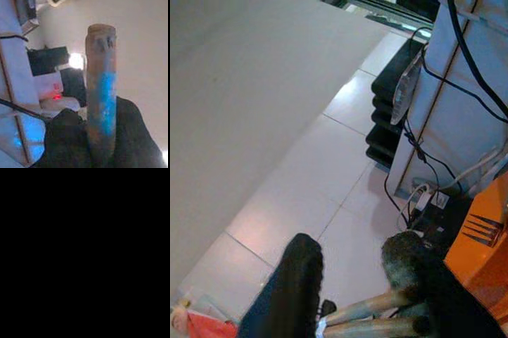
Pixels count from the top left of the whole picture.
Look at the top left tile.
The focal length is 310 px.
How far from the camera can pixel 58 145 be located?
7.3cm

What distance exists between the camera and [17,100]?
45.6cm

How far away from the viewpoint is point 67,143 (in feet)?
0.243

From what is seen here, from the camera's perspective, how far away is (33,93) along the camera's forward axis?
1.506 feet

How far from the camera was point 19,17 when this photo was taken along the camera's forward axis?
1.420 ft

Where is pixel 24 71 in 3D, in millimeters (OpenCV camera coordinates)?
(-89, -19, 449)

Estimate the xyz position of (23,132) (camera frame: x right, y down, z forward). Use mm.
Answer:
(-95, 76, 470)

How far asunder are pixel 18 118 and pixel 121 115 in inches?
15.78

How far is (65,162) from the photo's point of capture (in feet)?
0.223

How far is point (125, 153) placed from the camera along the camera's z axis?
7.1cm

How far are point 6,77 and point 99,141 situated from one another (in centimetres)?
39.1

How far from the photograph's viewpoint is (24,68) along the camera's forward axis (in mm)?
448
